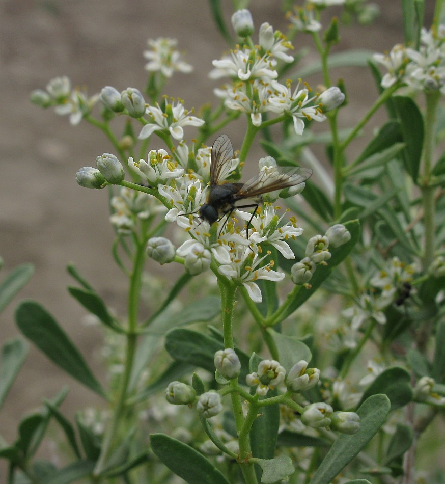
Input: Check which of the green stem at <128, 355> and the green leaf at <325, 269> is farther from the camera.
Output: The green stem, by depth.
Input: For my lab report, what is the width of the narrow green leaf at <54, 342>?
Output: I'd put it at 0.5cm.
Input: What would you say the width of the fly at <240, 190> is?
Output: About 1.3cm.
Input: To pick up the green leaf at <325, 269>, how wide is it across?
Output: roughly 0.7cm
Input: Along whichever side is longest, how long is the narrow green leaf at <54, 342>?
Output: Roughly 2.0cm.
